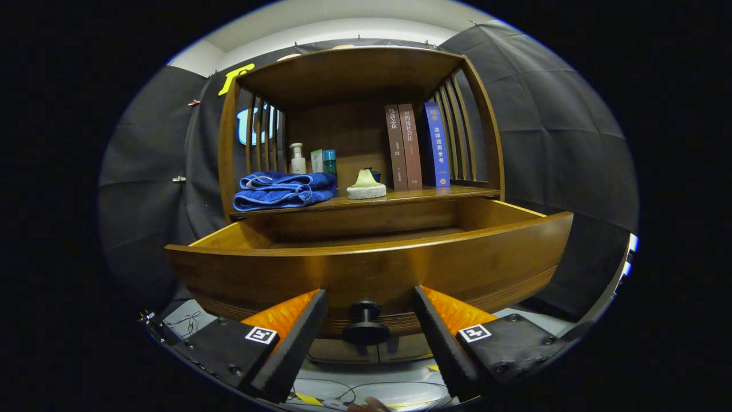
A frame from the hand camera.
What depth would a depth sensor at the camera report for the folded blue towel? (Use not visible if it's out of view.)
approx. 29.6cm
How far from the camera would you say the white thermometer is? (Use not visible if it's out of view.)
not visible
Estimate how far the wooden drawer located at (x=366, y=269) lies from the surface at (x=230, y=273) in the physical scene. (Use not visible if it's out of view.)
approx. 13.4cm
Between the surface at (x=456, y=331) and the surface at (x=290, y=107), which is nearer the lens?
the surface at (x=456, y=331)
